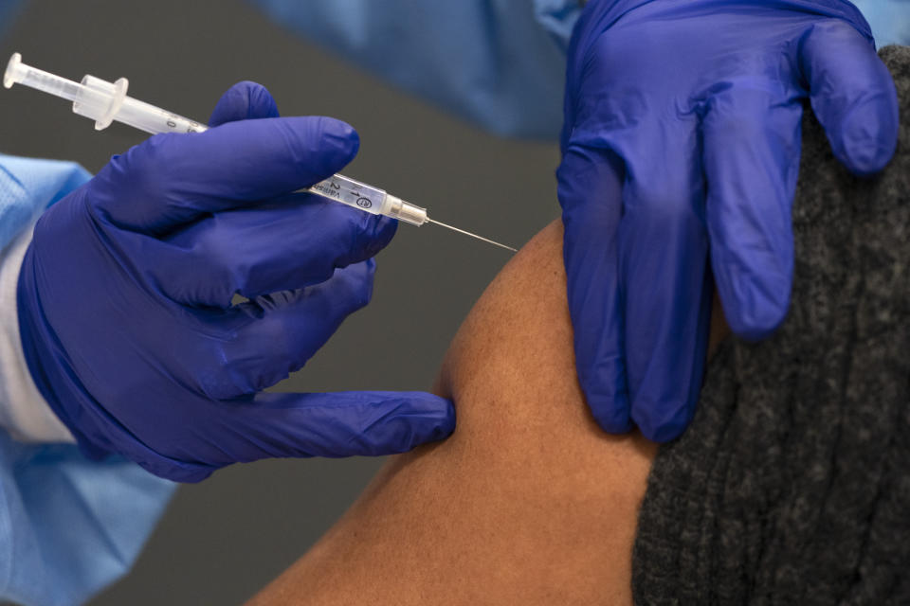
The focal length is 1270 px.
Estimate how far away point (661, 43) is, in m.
0.29
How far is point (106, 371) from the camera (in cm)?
31.6
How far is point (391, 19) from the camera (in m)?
0.41
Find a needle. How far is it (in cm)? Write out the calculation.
Location: (472, 235)
Edge pixels: (427, 219), (518, 251)
Apparent size = √((518 - 427)² + (251 - 219)²) = 96 px
Real size ≈ 2.4 cm
Depth = focal length · real size / apparent size = 1270 · 2.4 / 96 = 31.8 cm
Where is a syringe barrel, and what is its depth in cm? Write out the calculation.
Location: (126, 109)
Edge pixels: (77, 94), (204, 130)
Apparent size = √((204 - 77)² + (130 - 94)²) = 132 px
Real size ≈ 3.2 cm
Depth = focal length · real size / apparent size = 1270 · 3.2 / 132 = 30.8 cm
